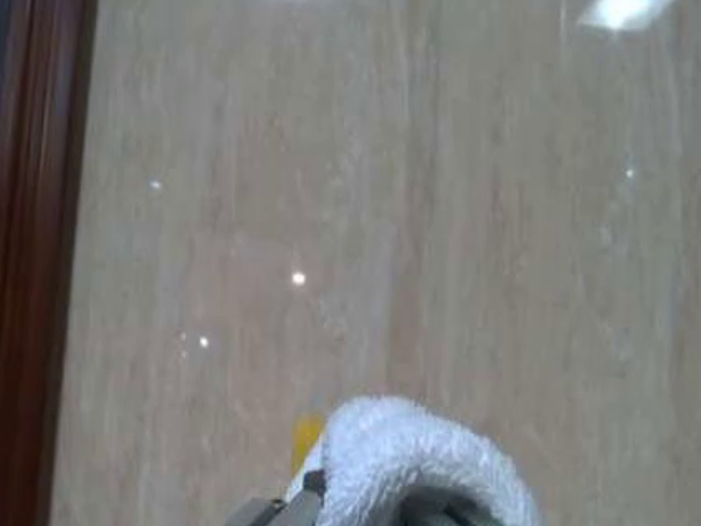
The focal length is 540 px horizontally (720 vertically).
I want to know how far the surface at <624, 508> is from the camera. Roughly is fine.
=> Approx. 35 centimeters
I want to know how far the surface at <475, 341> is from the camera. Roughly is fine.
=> Approx. 36 centimeters
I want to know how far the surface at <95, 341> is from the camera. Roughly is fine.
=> Approx. 35 centimeters
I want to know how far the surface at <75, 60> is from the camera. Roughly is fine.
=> Approx. 36 centimeters
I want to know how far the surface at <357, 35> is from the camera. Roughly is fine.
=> Approx. 39 centimeters
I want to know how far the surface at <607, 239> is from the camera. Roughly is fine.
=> Approx. 38 centimeters
